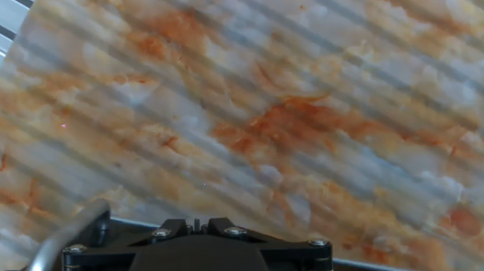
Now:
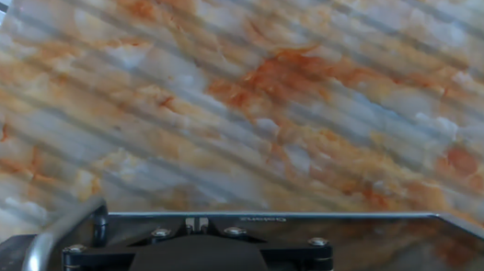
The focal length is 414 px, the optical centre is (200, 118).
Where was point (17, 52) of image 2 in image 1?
[21, 81]
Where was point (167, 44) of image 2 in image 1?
[174, 83]
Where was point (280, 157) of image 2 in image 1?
[281, 206]
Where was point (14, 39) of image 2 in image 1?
[19, 67]
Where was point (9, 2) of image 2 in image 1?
[17, 30]
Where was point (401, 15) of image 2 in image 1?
[413, 70]
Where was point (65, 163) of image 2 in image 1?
[63, 198]
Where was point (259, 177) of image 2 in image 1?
[258, 225]
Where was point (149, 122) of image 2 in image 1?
[150, 161]
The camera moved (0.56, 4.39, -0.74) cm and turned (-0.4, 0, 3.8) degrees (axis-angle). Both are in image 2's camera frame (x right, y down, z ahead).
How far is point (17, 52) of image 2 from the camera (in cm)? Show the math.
Same point in image 1: (21, 81)
Lens distortion: small
With the camera's turn undone = (21, 81) rotated by (0.4, 0, -3.8) degrees = (19, 90)
Shift in y = 90 − 52 = 38 px
Pixels from centre = 90 − 118 = -28 px
Depth = (focal length × move down − pixels from centre × move ahead) ÷ shift = (414 × 4.39 − (-28) × (-0.74)) ÷ 38 = (1817.46 − 20.72) ÷ 38 = 1796.74 ÷ 38 = 47.3 cm
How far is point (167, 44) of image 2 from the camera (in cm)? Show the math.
Same point in image 1: (174, 83)
Lens distortion: small
With the camera's turn undone = (174, 83) rotated by (0.4, 0, -3.8) degrees = (172, 82)
Shift in y = 82 − 44 = 38 px
Pixels from centre = 82 − 118 = -36 px
Depth = (focal length × move down − pixels from centre × move ahead) ÷ shift = (414 × 4.39 − (-36) × (-0.74)) ÷ 38 = (1817.46 − 26.64) ÷ 38 = 1790.82 ÷ 38 = 47.1 cm
